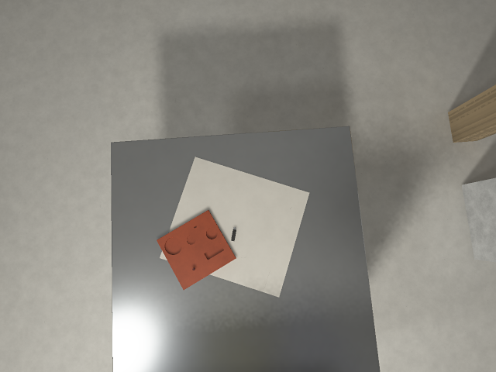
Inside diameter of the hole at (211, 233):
0.03 m
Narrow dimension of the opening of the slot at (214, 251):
0.02 m
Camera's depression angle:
82°
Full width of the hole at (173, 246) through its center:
0.05 m
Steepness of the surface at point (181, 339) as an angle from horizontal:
0°
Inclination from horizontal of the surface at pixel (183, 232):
1°
